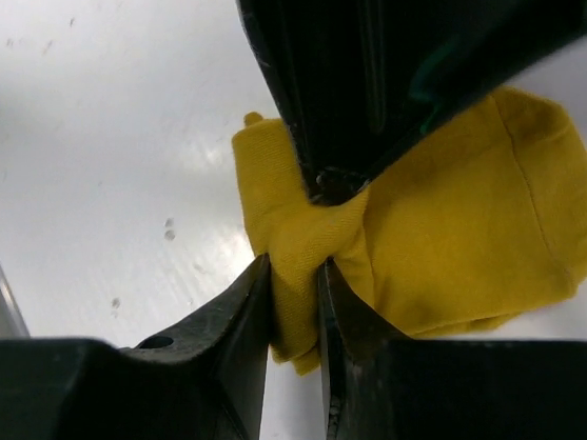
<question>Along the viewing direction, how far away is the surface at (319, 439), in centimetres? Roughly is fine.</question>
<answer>16</answer>
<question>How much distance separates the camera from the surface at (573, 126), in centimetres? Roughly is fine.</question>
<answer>14</answer>
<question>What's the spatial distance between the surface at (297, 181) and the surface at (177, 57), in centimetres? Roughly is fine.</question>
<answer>10</answer>
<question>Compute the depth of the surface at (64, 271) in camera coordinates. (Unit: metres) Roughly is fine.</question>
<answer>0.19</answer>
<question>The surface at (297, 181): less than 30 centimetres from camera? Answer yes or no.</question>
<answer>Yes.</answer>
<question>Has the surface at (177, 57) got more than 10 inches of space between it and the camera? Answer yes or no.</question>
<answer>No.</answer>
